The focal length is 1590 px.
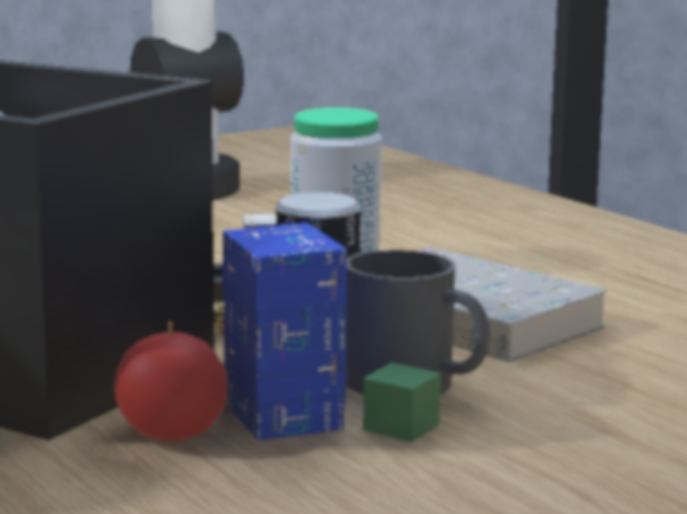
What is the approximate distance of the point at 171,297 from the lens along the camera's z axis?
1175 mm

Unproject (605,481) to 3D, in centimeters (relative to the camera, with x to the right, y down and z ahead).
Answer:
(16.5, 14.2, 103.1)

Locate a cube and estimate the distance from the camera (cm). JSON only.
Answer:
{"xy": [401, 403], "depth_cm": 108.3}

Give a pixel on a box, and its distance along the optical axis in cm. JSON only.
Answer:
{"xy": [285, 329], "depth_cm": 106.7}

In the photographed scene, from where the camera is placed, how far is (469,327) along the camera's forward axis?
1.267m

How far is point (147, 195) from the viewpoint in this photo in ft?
3.709

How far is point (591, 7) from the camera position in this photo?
8.810 ft

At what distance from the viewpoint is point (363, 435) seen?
1.097 meters

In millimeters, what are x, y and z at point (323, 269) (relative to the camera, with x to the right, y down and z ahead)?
(-13, 8, 1067)

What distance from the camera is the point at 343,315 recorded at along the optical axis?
1081 mm

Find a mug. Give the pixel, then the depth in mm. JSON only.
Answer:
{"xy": [407, 317], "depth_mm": 1146}

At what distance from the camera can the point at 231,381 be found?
1.126 metres

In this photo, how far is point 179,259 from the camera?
117.7 cm
